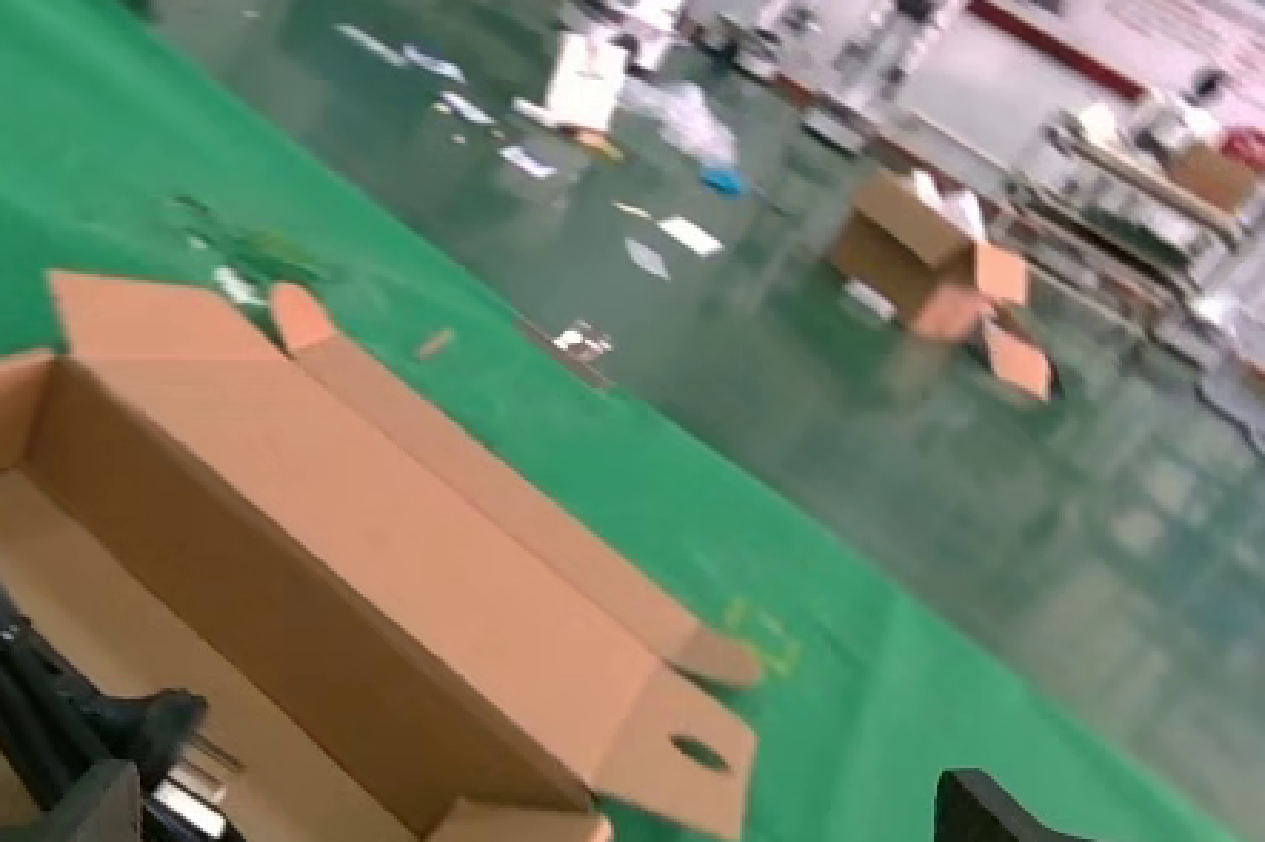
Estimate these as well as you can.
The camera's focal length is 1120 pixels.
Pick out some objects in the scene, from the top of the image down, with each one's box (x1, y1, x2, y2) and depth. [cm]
1. white robot base: [731, 34, 782, 86]; 611.5 cm
2. white robot base: [802, 94, 877, 157]; 597.7 cm
3. open cardboard box: [828, 171, 1051, 397]; 376.6 cm

